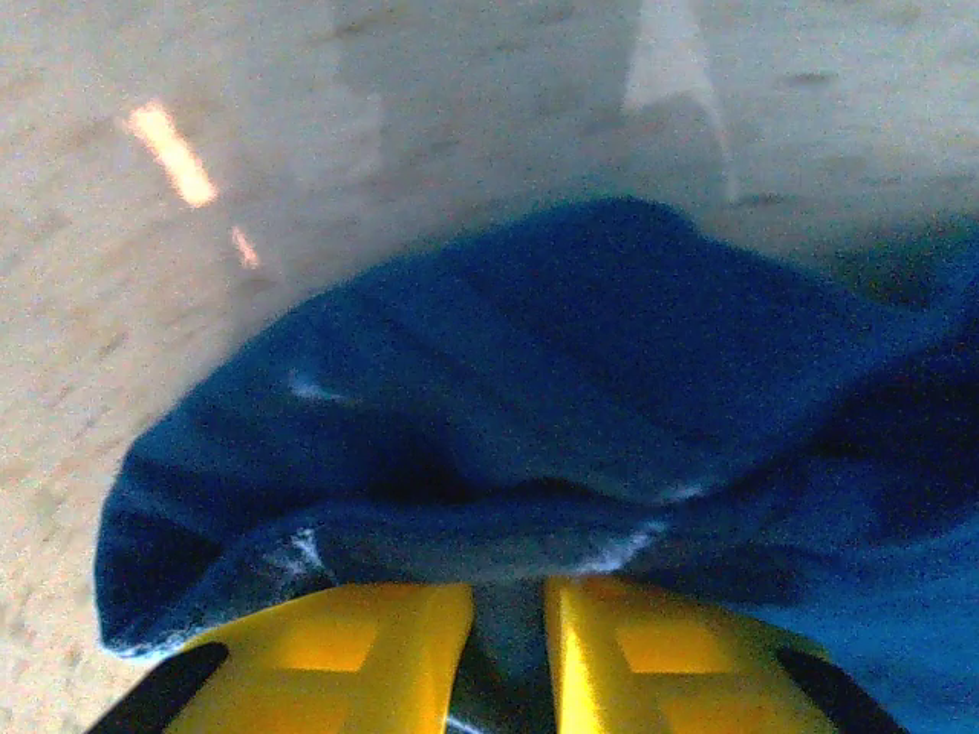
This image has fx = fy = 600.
How should the jaws travel relative to themselves to get to the blue cloth seen at column 580, row 367? Right 0.010 m / up 0.040 m / back 0.004 m
